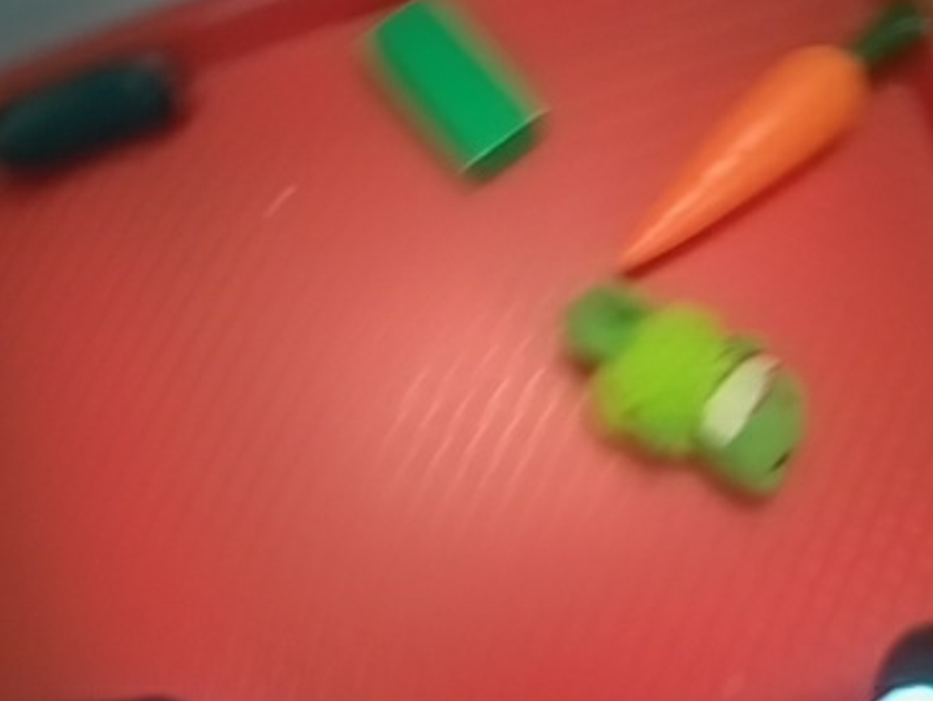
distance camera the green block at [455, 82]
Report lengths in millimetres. approx. 273 millimetres
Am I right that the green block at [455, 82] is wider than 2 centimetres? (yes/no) yes
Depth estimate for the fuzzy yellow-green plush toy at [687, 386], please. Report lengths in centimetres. approx. 24.3 centimetres
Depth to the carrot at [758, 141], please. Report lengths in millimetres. approx. 263 millimetres
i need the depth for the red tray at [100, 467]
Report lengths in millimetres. approx. 268 millimetres
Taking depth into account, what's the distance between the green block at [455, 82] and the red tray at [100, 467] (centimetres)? approx. 17.1 centimetres
